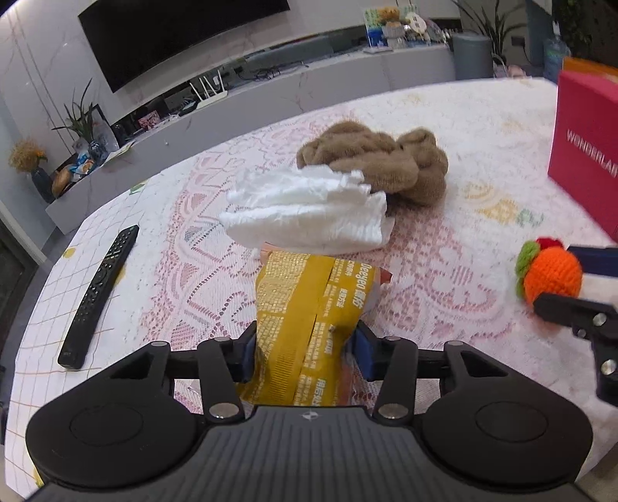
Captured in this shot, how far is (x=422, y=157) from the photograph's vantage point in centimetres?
21.0

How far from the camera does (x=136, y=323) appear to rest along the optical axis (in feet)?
0.77

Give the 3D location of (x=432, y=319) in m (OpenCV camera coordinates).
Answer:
(0.075, 0.038, 0.166)

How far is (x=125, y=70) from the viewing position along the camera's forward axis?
117.0 centimetres

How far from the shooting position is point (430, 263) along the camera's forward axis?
0.636ft

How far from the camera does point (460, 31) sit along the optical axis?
4.234 ft

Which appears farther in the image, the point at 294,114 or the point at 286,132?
the point at 294,114

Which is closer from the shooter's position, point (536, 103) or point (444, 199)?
point (444, 199)

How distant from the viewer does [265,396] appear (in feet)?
0.36

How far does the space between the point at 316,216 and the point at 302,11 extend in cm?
174.0

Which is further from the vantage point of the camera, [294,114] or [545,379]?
[294,114]

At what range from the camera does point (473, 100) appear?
0.37 m

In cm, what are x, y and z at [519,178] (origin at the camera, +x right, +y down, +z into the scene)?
(20.7, -8.1, 22.5)

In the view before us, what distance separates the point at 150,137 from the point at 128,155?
0.20 metres

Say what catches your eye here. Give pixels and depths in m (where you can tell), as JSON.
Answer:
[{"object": "crumpled white padded cloth", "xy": [309, 212], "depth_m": 0.178}, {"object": "yellow snack-like packet", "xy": [309, 294], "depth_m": 0.136}, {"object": "fruit", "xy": [552, 276], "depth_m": 0.115}, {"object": "lace tablecloth", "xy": [444, 270]}, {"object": "brown plush towel", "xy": [379, 162], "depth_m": 0.190}, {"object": "black remote", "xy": [101, 294], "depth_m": 0.272}]

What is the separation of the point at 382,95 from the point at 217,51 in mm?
1429

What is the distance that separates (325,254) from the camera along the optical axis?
0.20 metres

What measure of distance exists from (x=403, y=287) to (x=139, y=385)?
0.544 feet
